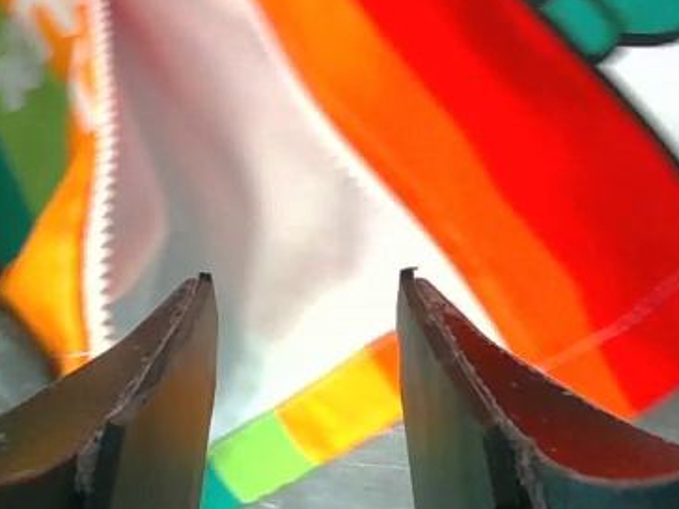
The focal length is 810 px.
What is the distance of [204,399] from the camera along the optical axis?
127mm

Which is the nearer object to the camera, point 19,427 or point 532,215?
point 19,427

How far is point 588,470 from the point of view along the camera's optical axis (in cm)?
6.8

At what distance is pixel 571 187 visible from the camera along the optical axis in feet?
0.616

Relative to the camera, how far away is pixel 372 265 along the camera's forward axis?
223 mm

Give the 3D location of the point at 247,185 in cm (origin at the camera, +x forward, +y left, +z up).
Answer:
(23.5, 2.7, 2.0)

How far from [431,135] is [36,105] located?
13.5 cm

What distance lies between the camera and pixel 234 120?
0.756ft

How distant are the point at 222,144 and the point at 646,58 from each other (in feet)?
0.385

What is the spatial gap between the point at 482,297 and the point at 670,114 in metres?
0.062

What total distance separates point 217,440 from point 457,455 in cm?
18.5

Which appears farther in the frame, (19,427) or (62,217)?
(62,217)

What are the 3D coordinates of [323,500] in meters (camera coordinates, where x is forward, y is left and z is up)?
(0.250, 0.005, -0.075)

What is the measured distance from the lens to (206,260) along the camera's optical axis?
0.248 metres

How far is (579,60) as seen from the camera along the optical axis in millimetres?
184

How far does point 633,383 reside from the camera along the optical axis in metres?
0.186

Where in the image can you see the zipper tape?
(97, 125)
